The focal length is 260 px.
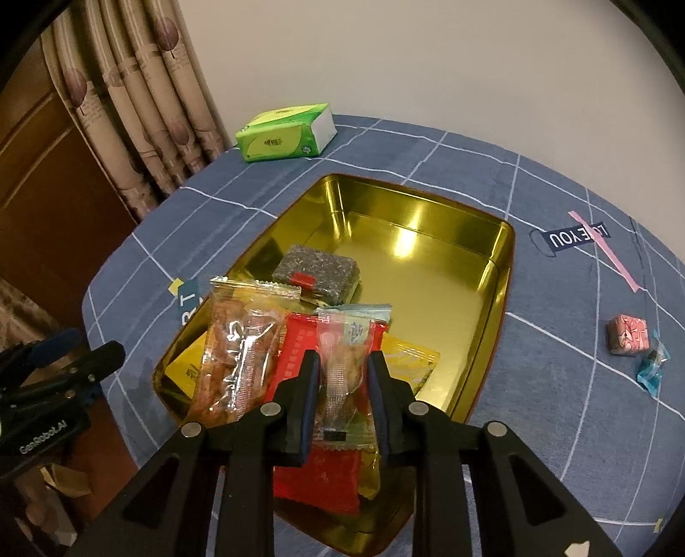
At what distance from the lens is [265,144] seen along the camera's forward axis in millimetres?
348

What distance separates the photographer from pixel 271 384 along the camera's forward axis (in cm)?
12.7

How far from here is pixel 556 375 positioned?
0.470 feet

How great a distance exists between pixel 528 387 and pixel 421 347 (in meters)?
0.091

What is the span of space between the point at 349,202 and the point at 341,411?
204mm

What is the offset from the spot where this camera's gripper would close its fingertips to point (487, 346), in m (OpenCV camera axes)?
(0.086, -0.004, 0.008)

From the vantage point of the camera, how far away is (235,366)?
0.428 ft

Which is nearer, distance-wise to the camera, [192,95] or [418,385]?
[418,385]

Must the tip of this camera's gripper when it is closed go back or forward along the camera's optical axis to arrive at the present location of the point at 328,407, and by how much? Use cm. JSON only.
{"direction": "back", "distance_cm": 2.5}

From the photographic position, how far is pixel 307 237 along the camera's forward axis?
9.58 inches

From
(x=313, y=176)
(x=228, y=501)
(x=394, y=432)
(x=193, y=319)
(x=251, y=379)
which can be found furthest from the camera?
(x=313, y=176)

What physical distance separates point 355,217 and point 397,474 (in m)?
0.226

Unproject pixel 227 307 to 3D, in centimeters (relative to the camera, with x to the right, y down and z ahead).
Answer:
(-6.6, 1.0, 14.4)

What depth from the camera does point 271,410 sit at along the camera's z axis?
0.247 ft

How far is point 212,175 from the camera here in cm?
39.2

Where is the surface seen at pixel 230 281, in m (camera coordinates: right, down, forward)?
(-0.069, -0.006, 0.155)

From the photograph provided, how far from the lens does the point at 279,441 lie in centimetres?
6.7

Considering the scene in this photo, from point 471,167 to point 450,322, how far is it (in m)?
0.235

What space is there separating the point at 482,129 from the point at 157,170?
33.80 inches

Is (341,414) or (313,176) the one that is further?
(313,176)

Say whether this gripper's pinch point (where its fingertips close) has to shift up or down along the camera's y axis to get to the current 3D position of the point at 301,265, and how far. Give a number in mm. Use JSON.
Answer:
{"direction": "up", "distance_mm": 56}

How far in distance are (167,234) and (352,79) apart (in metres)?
0.420

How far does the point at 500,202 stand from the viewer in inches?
9.86

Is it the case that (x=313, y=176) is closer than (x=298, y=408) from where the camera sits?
No

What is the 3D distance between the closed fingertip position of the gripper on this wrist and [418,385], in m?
0.049

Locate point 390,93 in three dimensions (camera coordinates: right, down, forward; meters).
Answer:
(0.087, -0.348, 0.365)

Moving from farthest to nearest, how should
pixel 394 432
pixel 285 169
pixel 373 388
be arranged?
pixel 285 169 → pixel 373 388 → pixel 394 432
